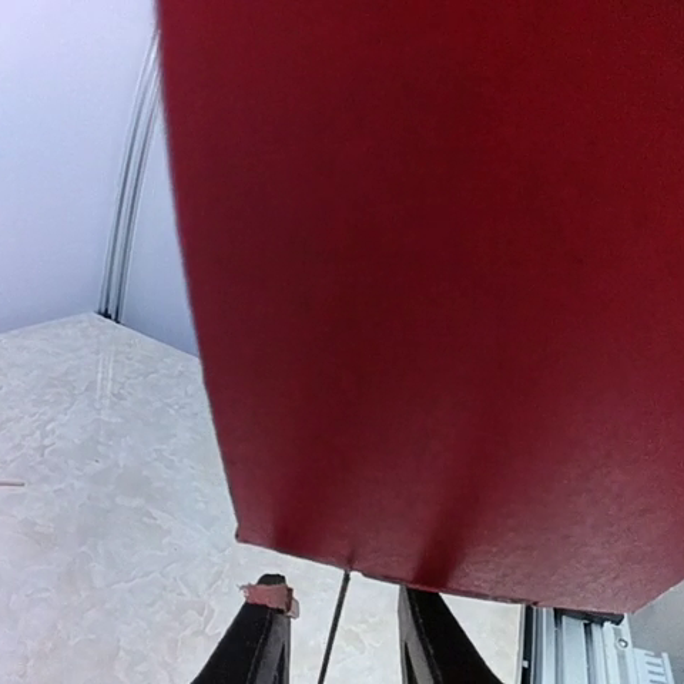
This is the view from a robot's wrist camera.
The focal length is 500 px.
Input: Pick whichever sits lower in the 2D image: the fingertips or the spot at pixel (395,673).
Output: the spot at pixel (395,673)
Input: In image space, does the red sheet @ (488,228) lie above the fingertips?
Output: yes
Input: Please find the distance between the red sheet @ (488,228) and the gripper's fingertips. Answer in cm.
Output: 8.4 cm
